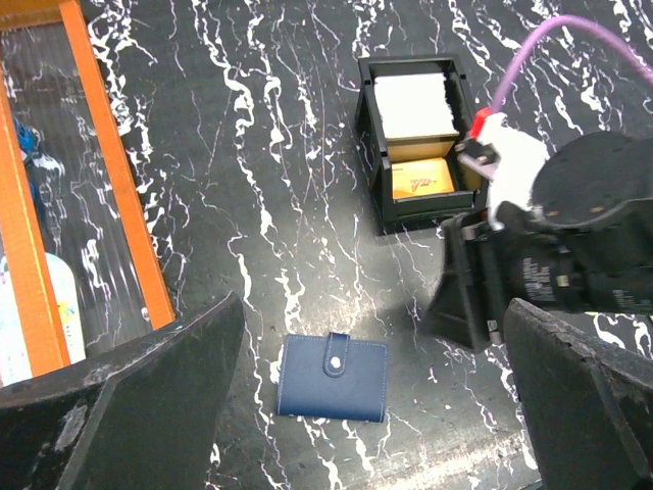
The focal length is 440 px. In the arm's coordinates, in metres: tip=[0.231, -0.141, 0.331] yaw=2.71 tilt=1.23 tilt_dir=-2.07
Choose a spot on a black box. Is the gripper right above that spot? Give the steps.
Black box: at (373, 143)
Where the gripper would land: (322, 370)
Offset right in the picture ≈ 0.046 m
Offset up in the picture ≈ 0.244 m
Picture right, in the arm's axes = (cos(yaw), sin(yaw)) = (cos(2.71), sin(2.71)) = (-0.908, 0.418)
Picture up, in the arm's axes = (-sin(yaw), cos(yaw)) = (-0.418, -0.908)
Move = offset right · picture right + offset up · picture up = 0.046 · (-0.908, 0.418) + 0.244 · (-0.418, -0.908) = (-0.144, -0.202) m
Goal = tip + move = (0.231, -0.141) + (-0.144, -0.202) = (0.087, -0.343) m
Distance to move = √((-0.144)² + (-0.202)²) = 0.248 m
Lined up (within 0.02 m)? 0.248 ≥ 0.02, so no
